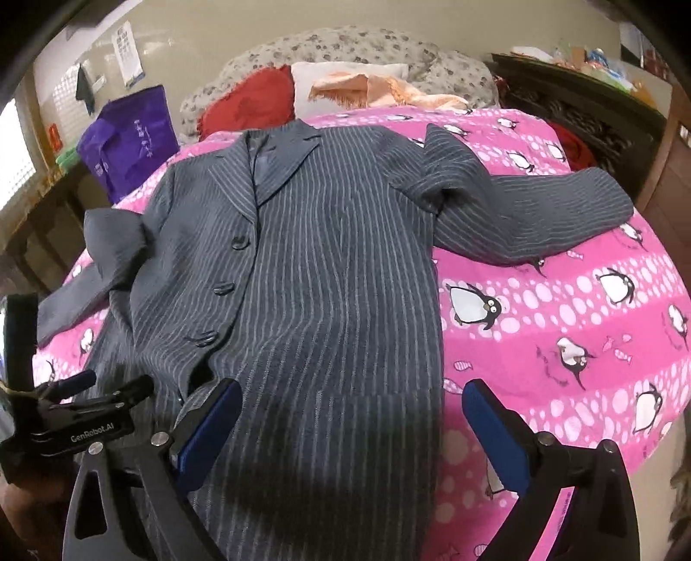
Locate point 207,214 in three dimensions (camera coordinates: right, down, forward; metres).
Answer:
(-0.200, -0.128, 0.327)

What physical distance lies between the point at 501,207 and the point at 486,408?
264 millimetres

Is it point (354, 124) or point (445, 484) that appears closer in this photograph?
point (445, 484)

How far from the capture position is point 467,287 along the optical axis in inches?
9.08

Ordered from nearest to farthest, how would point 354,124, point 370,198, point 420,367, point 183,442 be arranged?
1. point 183,442
2. point 420,367
3. point 370,198
4. point 354,124

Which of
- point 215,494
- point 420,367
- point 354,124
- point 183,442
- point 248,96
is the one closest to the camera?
point 183,442

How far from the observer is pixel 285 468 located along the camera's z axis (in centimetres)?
13.5

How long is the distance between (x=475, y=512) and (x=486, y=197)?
0.876ft

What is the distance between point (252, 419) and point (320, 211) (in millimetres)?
231

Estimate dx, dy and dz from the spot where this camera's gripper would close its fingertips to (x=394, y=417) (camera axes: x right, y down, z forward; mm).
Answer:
(28, 35, 25)

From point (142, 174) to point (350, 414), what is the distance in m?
0.846

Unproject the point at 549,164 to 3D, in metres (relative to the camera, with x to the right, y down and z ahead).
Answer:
(0.386, -0.267, 0.345)

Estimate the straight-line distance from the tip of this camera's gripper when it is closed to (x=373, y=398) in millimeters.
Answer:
46

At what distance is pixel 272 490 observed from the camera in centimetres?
12.4

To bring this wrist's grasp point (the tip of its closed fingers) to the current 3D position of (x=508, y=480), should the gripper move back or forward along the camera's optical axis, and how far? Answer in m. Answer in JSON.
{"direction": "back", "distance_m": 0.069}

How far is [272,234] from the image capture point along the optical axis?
0.282 metres

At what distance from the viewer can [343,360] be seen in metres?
0.182

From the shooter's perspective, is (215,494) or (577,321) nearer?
(215,494)

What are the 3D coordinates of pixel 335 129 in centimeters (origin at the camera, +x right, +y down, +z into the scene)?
(-2.1, -28.9, 37.4)

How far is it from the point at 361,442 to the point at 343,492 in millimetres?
34

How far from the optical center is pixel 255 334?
0.666ft

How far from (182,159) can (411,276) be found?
49.4 centimetres

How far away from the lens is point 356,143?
33.5 cm

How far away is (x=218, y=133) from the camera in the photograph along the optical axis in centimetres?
52.8

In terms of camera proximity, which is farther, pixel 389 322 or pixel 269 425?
pixel 389 322

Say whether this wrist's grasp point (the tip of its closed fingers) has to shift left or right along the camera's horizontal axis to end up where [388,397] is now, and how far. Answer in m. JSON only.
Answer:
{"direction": "right", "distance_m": 0.025}

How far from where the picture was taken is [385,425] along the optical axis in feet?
0.496
